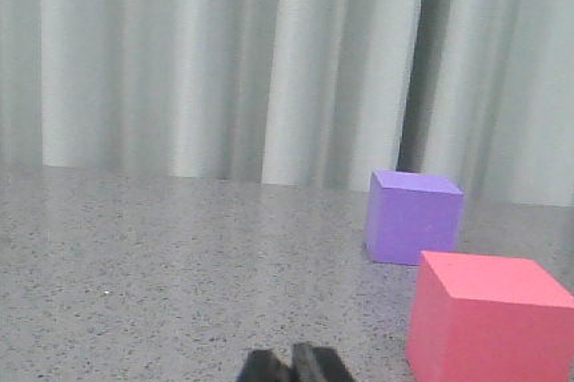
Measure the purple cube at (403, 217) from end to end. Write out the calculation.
True size ≈ 7.1 cm
Opposite edges: (366, 214), (458, 222)
Size in the image = √((458 − 366)² + (222 − 214)²) = 92 px
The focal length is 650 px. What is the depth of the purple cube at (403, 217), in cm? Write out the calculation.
Depth = focal length × true size / size in the image = 650 × 7.1 / 92 = 50.2 cm
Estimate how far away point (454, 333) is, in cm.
29.2
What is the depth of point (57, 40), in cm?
65.6
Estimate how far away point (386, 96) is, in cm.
69.3
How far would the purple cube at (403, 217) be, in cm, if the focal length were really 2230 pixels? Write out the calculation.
Depth = focal length × true size / size in the image = 2230 × 7.1 / 92 = 172.1 cm
